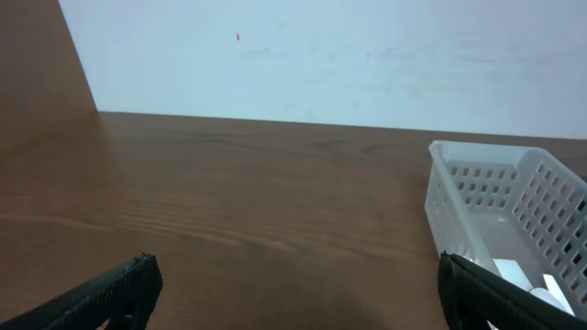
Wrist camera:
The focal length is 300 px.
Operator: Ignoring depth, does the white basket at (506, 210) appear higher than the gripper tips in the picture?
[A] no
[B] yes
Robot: B
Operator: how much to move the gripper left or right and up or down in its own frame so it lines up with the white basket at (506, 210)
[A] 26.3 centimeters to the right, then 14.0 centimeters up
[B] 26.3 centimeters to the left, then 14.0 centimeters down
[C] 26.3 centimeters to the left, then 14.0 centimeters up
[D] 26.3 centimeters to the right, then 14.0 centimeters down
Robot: D
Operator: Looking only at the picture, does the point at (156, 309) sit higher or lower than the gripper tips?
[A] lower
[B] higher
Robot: A
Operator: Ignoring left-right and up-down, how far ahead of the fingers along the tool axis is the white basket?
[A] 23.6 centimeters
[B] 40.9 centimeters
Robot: A
